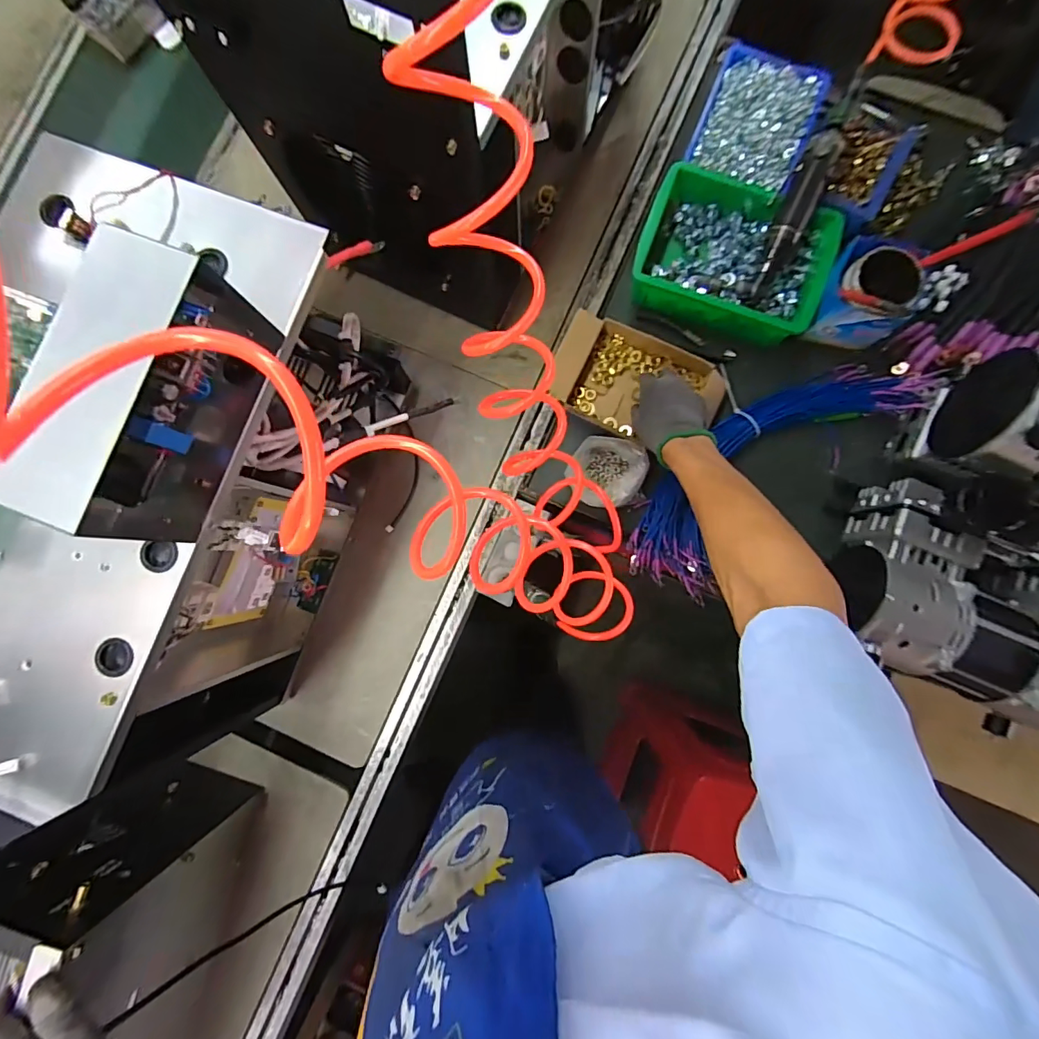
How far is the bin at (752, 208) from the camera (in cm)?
67.9
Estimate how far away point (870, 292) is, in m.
0.582
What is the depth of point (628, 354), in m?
0.636
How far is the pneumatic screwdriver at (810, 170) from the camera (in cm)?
61.3
